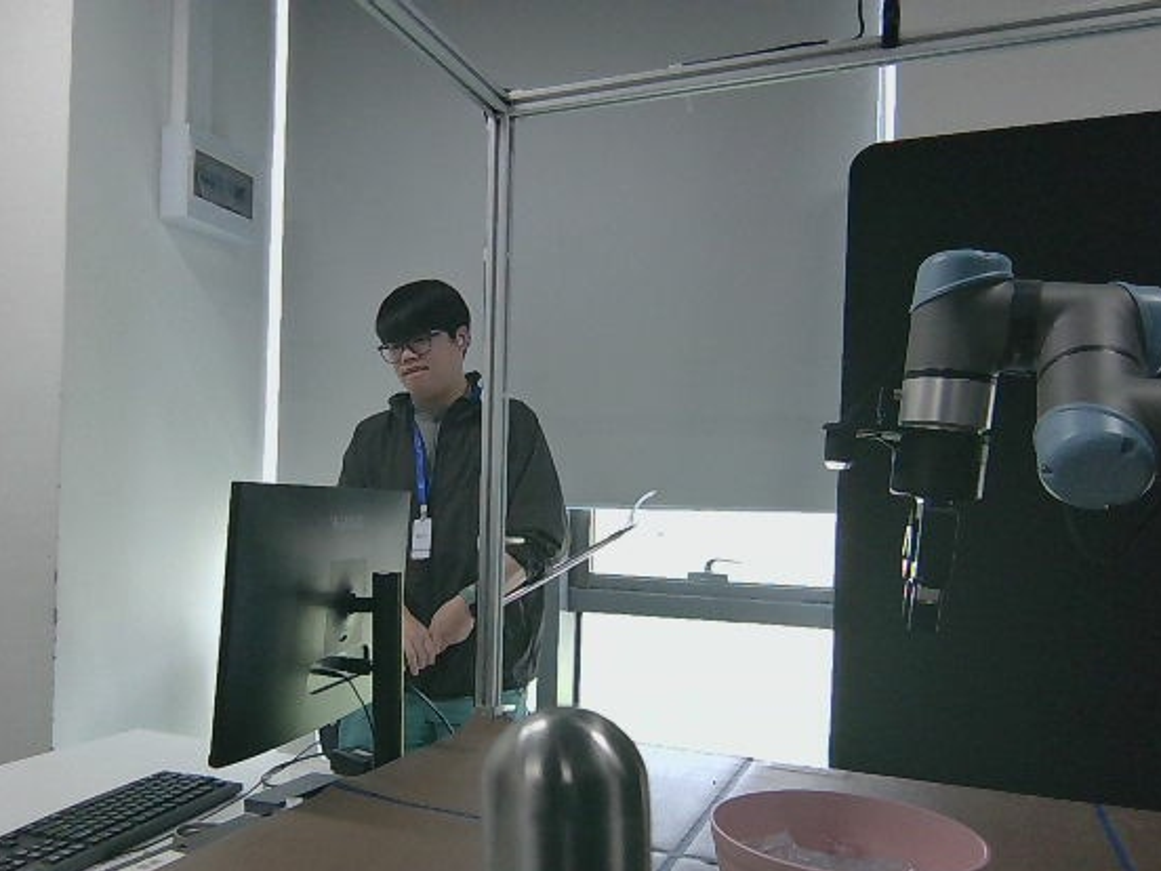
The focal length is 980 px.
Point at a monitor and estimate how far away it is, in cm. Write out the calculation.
Position in the image: (310, 653)
Edge pixels: (306, 733), (317, 487)
Apparent size = √((317 - 306)² + (733 - 487)²) = 246 px
Physical size ≈ 31.3 cm
Distance = focal length × physical size / apparent size = 980 × 31.3 / 246 = 124.7 cm
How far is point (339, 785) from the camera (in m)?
1.118
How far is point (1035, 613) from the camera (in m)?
1.978
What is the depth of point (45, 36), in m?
2.264
